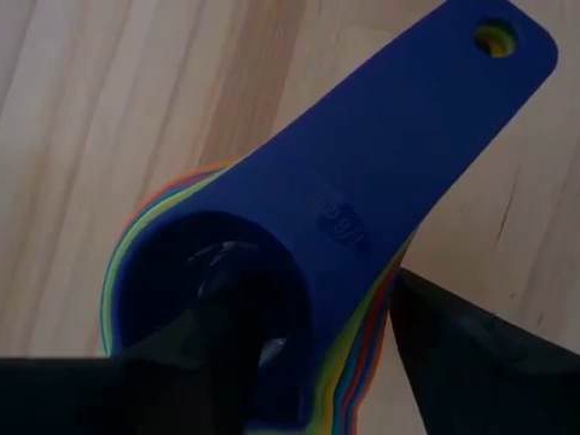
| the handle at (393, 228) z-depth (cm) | 7.7 |
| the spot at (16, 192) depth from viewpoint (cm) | 18.7 |
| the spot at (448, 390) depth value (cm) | 7.4 |
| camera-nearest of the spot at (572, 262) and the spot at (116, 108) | spot at (572, 262) |
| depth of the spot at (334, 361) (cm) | 8.1 |
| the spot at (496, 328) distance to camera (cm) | 7.0 |
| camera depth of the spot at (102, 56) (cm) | 17.5 |
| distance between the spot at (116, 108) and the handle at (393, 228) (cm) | 14.5 |
